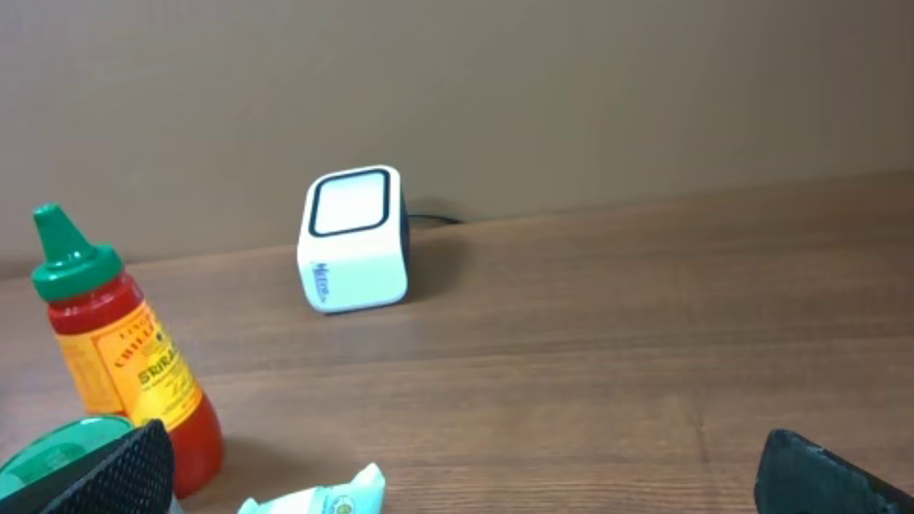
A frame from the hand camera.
If the gripper were to line up with the green lid located at (83, 266), would it shift left or right?
Left.
Approach-axis distance from fingertips to the green lid located at (83, 266), please.
7.7 inches.
